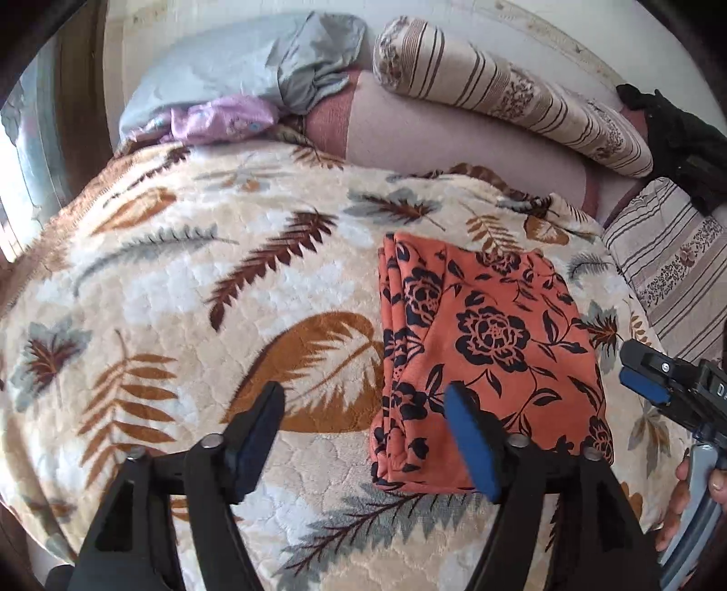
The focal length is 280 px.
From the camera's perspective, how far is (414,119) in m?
0.46

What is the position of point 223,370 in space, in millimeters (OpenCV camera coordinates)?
(-111, 47, 201)

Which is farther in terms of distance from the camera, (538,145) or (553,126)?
(538,145)

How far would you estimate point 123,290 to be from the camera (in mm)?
222

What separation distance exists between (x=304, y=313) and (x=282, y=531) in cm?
18.3

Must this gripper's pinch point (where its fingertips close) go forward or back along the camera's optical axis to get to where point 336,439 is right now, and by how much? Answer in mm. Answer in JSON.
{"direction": "forward", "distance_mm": 54}

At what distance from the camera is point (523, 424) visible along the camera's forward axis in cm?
16.7

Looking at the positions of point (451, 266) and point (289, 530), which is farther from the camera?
point (451, 266)

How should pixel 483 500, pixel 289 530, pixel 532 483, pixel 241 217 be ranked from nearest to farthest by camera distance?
pixel 532 483
pixel 289 530
pixel 483 500
pixel 241 217

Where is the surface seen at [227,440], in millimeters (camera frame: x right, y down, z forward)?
(-44, 42, 77)

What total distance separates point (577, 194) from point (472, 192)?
0.34m

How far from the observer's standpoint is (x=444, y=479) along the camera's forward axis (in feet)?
0.44

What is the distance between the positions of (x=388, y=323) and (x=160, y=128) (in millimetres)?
636

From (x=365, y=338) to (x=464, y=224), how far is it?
28.0 cm

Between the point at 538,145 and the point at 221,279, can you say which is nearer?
the point at 221,279

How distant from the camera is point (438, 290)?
232 mm

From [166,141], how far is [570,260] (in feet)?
2.86

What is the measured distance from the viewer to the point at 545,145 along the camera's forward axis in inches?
18.03

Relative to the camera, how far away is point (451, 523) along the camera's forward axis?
149mm

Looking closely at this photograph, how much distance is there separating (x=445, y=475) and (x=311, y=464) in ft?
0.29

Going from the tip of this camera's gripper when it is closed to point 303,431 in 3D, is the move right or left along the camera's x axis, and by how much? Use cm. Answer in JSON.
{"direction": "left", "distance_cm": 4.2}

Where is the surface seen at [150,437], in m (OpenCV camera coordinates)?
(-0.156, 0.092, 0.145)

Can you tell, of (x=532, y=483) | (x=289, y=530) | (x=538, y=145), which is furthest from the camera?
(x=538, y=145)

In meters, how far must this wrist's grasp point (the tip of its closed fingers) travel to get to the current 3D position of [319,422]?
0.08

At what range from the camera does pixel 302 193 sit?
0.39 meters

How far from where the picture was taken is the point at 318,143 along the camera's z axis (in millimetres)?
499

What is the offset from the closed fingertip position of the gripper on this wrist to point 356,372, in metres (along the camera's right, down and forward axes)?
(-0.005, 0.014, 0.092)
